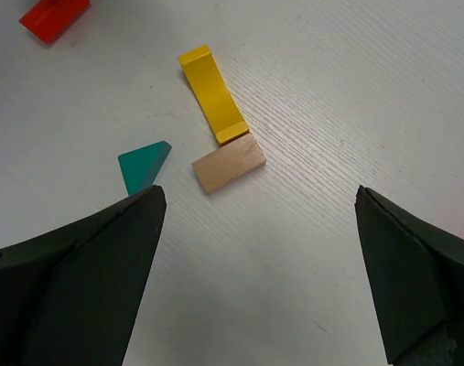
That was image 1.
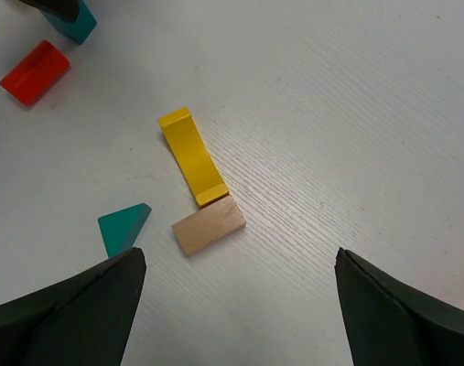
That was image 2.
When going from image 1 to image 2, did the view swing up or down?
up
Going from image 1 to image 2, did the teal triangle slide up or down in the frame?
down
